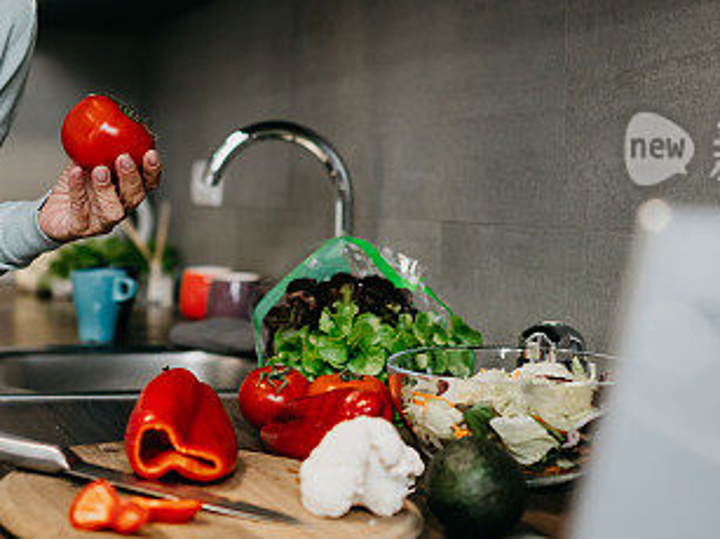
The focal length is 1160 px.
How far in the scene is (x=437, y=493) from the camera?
0.84m

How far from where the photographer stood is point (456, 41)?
1.51m

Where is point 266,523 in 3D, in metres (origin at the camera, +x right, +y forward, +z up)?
(-0.07, 0.83, -0.17)

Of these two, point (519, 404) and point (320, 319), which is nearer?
point (519, 404)

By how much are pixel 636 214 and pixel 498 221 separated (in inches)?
10.4

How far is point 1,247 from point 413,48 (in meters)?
0.65

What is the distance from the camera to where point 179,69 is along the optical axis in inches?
107

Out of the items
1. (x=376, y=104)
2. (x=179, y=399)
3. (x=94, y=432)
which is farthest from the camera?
(x=376, y=104)

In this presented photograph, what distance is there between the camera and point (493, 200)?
4.73 feet

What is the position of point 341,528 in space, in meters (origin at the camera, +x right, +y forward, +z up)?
(-0.02, 0.82, -0.18)

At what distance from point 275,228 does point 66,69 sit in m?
1.11

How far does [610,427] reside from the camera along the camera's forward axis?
406mm

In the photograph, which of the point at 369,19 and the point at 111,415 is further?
the point at 369,19

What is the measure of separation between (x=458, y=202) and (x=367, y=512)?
0.72 meters

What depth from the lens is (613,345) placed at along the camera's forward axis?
3.98ft

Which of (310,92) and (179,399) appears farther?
(310,92)

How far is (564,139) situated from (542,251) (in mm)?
131

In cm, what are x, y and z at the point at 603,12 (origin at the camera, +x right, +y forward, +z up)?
(25, 123, 27)

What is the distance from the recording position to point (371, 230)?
5.81 ft

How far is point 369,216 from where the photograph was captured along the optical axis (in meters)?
1.78

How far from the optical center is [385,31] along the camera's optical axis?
5.57 feet

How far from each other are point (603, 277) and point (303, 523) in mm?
534

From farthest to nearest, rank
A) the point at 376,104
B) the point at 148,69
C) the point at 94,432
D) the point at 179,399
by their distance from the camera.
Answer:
the point at 148,69 > the point at 376,104 > the point at 94,432 > the point at 179,399
